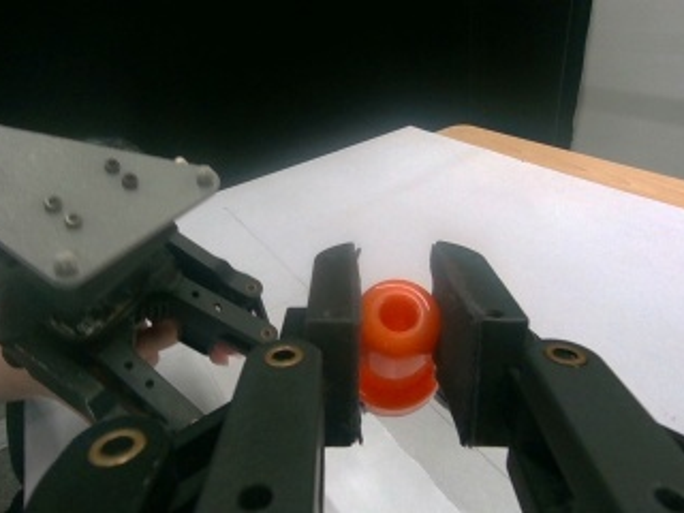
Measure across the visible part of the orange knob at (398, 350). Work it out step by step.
Physical span: about 2.7 cm
Endpoints: (396, 414), (401, 281)
Apparent span = sqrt((401 - 396)^2 + (414 - 281)^2) = 133 px
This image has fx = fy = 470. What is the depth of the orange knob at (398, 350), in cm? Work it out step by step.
Depth = focal length * physical span / apparent span = 470 * 2.7 / 133 = 9.5 cm
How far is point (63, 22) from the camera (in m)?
0.625
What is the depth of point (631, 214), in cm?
39.4
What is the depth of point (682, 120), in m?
1.387
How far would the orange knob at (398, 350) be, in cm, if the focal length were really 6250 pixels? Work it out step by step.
Depth = focal length * physical span / apparent span = 6250 * 2.7 / 133 = 126.9 cm
